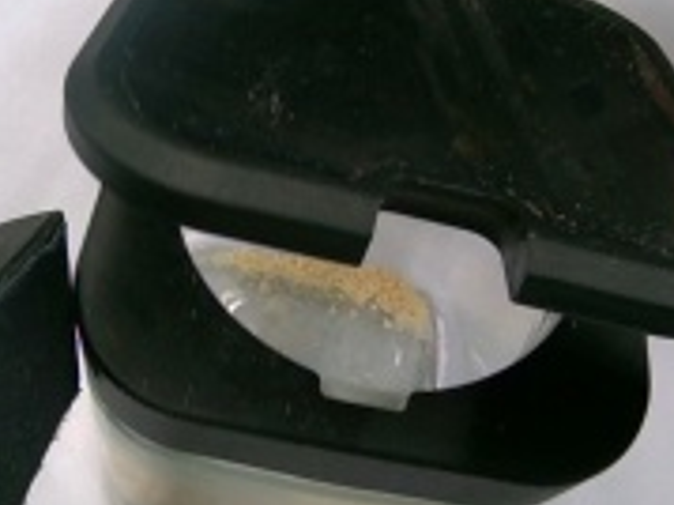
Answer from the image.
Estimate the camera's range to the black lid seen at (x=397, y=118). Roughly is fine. approx. 8 centimetres
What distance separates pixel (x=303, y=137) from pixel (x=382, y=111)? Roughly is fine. approx. 1 centimetre
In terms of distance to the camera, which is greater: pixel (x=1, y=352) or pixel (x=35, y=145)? pixel (x=35, y=145)
